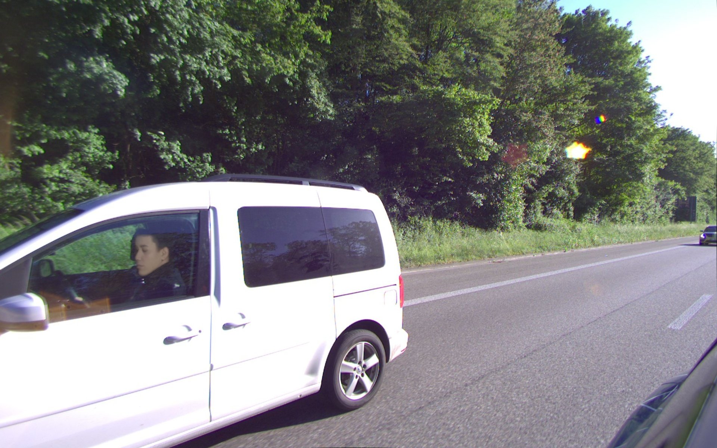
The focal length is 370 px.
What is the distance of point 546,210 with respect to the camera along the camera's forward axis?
92.5 ft

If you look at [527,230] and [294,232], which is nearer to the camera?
[294,232]

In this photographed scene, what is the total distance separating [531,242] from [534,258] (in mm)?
5043

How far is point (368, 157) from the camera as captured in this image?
51.7 feet

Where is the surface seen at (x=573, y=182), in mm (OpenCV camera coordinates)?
(17522, -2882, 29528)

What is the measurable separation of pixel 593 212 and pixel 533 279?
27208 millimetres

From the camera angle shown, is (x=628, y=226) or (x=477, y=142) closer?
(x=477, y=142)

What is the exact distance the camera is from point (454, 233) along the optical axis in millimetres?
18086

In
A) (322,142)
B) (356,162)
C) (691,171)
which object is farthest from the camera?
(691,171)

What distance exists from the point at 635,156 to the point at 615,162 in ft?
6.70

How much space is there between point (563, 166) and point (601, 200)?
12.4 metres

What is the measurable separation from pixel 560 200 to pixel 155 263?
31.0 meters

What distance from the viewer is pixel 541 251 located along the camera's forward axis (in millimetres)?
17809

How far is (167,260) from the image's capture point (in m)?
2.14

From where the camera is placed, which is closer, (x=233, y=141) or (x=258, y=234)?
(x=258, y=234)

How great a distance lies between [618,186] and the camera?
1441 inches

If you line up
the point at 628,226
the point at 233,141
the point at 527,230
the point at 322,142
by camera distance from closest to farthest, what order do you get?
the point at 233,141
the point at 322,142
the point at 527,230
the point at 628,226

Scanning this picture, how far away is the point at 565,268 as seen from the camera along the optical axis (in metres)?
11.7

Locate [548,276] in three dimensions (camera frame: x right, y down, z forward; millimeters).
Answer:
(5239, 1481, 10001)

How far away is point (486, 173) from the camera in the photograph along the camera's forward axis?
1982 centimetres

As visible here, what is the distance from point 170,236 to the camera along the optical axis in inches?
87.4

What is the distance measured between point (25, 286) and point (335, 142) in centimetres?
1244

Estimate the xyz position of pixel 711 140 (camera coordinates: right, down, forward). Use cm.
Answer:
(7283, -1546, 7553)
